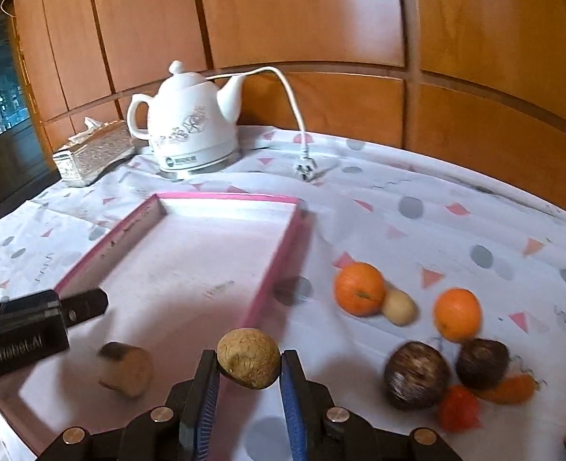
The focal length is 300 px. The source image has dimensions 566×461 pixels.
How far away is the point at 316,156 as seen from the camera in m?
0.484

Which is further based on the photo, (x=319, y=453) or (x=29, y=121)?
(x=29, y=121)

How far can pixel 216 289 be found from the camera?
0.781 feet

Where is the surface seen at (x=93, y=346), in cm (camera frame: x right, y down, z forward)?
(-15.3, 8.9, 18.9)

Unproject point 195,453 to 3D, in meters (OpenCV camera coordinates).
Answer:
(-0.022, 0.057, 0.058)

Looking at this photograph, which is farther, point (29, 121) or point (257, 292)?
point (29, 121)

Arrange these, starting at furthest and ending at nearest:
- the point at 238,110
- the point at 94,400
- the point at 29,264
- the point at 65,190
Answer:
the point at 65,190 → the point at 238,110 → the point at 29,264 → the point at 94,400

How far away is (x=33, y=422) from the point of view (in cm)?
12.4

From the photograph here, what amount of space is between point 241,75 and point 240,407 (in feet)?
1.464

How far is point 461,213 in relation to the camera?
297 millimetres

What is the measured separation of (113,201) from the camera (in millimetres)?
426

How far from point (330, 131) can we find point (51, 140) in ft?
4.425

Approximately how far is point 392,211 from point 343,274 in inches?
6.23

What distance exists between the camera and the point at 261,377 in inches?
4.10

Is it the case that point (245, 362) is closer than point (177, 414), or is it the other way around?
point (177, 414)

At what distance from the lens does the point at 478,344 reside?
16.4 centimetres

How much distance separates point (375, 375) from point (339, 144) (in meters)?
0.370

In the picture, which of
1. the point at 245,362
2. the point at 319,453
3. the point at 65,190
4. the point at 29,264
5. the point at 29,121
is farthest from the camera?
the point at 29,121

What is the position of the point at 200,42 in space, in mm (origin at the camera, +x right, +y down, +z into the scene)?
(-154, -400, 509)

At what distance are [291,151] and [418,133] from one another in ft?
0.724

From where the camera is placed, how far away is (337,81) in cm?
44.5

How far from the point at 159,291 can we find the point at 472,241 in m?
0.333

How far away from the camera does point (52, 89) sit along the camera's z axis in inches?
33.03
